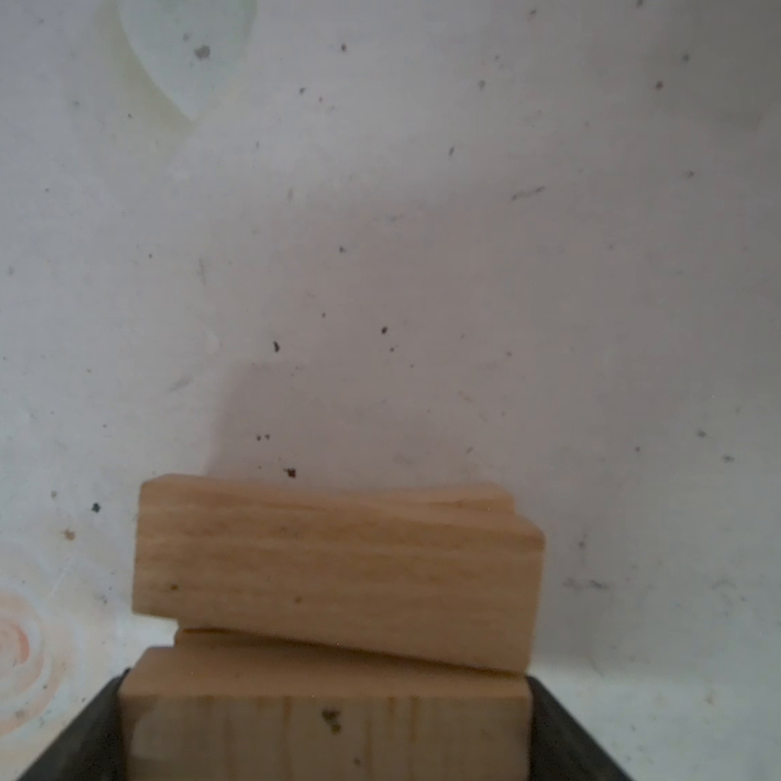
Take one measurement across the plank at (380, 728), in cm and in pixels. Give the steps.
True size ~ 7.3 cm
Edge pixels: (122, 719), (529, 734)
Size in pixels = sqrt((529 - 122)**2 + (734 - 719)**2) = 407 px
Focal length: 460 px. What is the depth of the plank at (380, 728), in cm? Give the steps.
Depth = focal length * true size / size in pixels = 460 * 7.3 / 407 = 8.3 cm
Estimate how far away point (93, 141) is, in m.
0.114
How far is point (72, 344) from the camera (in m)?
0.118
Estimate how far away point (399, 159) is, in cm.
10.8
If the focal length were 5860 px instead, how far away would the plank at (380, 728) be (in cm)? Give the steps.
Depth = focal length * true size / size in pixels = 5860 * 7.3 / 407 = 105.1 cm
